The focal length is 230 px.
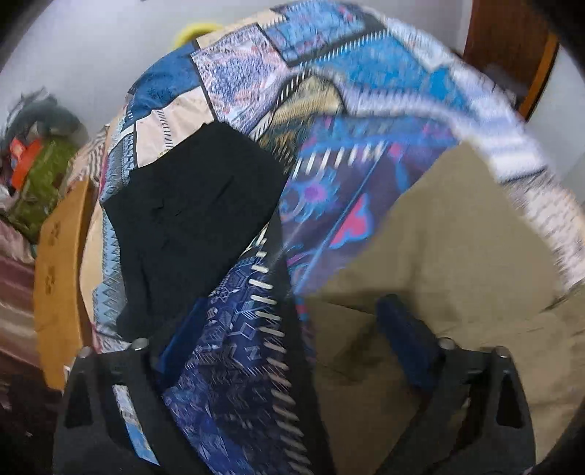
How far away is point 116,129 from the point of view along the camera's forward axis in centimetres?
34.9

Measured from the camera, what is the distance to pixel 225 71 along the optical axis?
33.6 cm

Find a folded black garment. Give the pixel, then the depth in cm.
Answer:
(190,219), 24.7 cm

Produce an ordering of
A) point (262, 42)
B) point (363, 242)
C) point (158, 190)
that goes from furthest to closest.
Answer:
point (262, 42), point (158, 190), point (363, 242)

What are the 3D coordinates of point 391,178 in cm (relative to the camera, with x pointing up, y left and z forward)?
(4.0, -6.8, 14.3)

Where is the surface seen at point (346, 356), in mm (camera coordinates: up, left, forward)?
(-63, -27, 102)

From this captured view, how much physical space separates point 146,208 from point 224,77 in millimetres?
283

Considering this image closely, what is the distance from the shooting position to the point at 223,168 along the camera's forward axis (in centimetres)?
25.4

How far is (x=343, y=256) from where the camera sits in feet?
0.442

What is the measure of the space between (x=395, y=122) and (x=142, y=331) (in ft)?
1.068

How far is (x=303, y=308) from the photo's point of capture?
0.125 meters

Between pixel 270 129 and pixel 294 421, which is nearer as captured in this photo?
pixel 294 421

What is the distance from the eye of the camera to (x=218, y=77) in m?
0.336

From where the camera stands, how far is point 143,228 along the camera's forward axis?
25.3 centimetres

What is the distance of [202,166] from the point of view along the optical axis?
271mm

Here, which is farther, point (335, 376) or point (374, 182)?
point (374, 182)

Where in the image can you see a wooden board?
(59, 278)

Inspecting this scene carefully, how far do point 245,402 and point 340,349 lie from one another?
67mm

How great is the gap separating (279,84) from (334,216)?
242 millimetres
